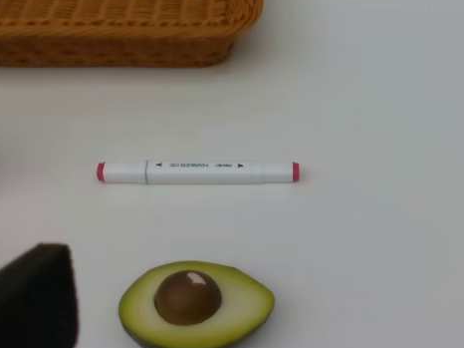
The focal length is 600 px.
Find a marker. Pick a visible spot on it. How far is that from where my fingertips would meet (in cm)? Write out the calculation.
Where the fingertips would meet: at (321, 274), depth ≈ 12.0 cm
Marker: at (199, 172), depth ≈ 45.4 cm
Ahead = object depth − fingertip depth = 45.4 − 12.0 = 33.4 cm
Right of the fingertips ≈ -7.9 cm
Down from the fingertips ≈ 0.8 cm
Straight-line distance = √(ahead² + right² + down²) = √(33.4² + (-7.9)² + 0.8²) = 34.3 cm
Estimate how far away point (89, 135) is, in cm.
49.2
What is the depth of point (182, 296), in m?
0.349
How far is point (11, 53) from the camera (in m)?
0.512
